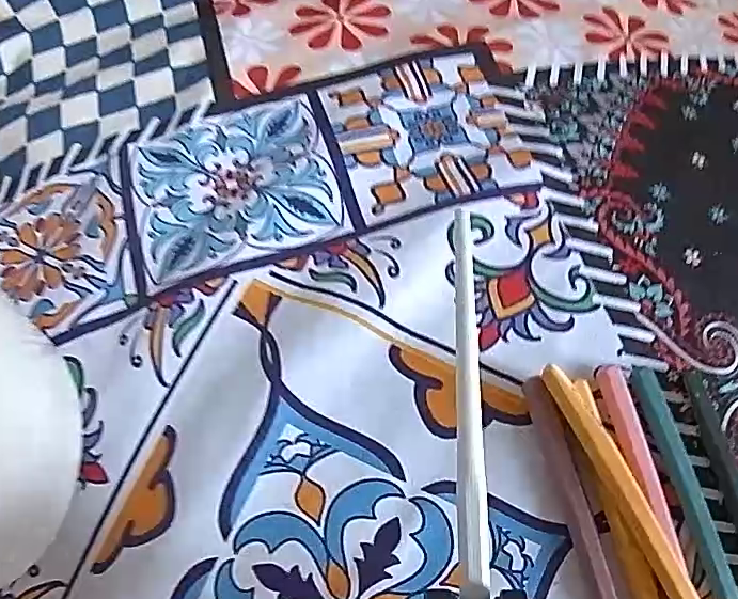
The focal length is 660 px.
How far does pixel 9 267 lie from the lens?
202 millimetres

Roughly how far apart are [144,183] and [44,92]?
84 mm

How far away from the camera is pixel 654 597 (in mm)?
141

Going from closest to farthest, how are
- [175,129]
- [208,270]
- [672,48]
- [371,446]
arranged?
[371,446] < [208,270] < [175,129] < [672,48]

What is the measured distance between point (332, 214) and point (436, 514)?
97 mm

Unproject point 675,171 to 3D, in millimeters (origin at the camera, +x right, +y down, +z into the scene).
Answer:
(105, -49, 211)

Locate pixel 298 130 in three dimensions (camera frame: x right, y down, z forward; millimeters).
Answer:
(-25, -58, 220)

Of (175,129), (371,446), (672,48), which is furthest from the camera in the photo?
(672,48)

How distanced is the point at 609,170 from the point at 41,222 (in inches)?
7.66

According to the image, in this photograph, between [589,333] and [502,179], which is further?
[502,179]

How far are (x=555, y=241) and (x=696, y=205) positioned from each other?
0.06 m

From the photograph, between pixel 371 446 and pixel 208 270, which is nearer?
pixel 371 446

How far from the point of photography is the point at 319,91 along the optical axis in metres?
0.23

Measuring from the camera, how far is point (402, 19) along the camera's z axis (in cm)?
25.0

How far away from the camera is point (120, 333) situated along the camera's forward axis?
0.611ft

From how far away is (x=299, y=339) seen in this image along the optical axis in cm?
18.0

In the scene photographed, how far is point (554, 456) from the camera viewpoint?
16.2 centimetres

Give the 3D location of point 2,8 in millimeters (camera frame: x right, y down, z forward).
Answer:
(-156, -130, 226)

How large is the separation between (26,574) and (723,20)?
13.70 inches

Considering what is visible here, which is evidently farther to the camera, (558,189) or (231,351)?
(558,189)

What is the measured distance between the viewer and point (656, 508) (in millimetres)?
152

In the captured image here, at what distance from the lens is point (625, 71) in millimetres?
235

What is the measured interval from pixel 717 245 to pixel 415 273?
0.332 feet
